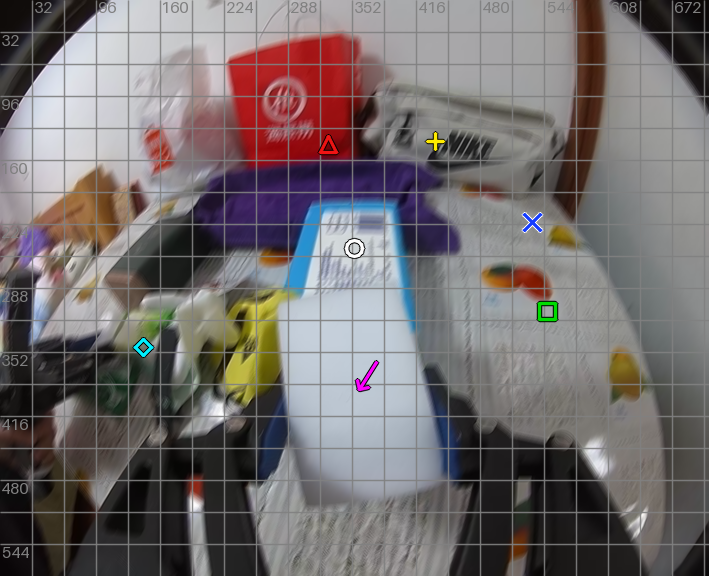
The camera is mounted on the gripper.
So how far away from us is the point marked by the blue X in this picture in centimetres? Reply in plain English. It's about 35 cm away.
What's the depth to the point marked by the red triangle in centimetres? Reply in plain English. It's 43 cm away.
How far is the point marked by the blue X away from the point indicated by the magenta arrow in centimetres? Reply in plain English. I'd say 40 cm.
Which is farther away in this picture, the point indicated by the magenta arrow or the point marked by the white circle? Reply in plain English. The point marked by the white circle sits farther back.
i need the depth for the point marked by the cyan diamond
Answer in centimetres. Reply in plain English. The depth is 18 cm.
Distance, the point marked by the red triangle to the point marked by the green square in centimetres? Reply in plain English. They're about 43 cm apart.
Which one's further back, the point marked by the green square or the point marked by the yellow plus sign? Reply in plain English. The more distant is the point marked by the yellow plus sign.
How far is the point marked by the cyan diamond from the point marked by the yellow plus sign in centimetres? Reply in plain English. Somewhere around 47 cm.
